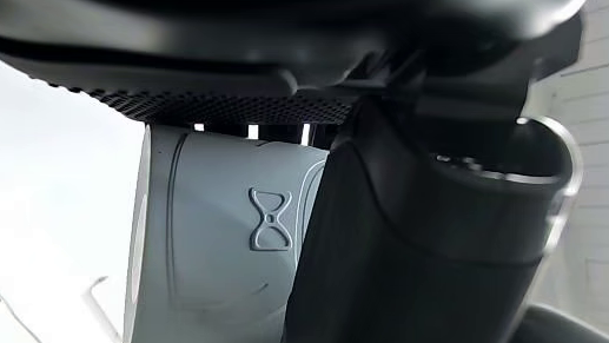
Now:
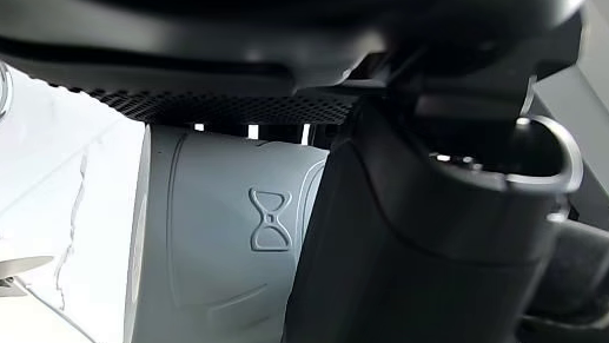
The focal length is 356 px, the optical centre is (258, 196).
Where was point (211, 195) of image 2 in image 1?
moved
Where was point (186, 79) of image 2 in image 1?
on the gripper
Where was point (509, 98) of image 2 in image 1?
on the gripper
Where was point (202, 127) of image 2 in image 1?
on the gripper
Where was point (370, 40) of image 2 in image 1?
on the gripper
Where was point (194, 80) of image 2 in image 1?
on the gripper
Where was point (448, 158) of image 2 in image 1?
on the gripper
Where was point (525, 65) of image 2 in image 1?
on the gripper
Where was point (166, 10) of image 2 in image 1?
on the gripper
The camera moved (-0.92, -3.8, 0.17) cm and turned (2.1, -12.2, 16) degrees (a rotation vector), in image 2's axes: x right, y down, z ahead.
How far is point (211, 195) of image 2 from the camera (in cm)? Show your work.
In image 1: it moved, so can't triangulate
Depth by eye ≈ 9.1 cm
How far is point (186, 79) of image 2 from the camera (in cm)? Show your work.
In image 1: it moves with the camera, so can't triangulate
Depth by eye ≈ 5.7 cm
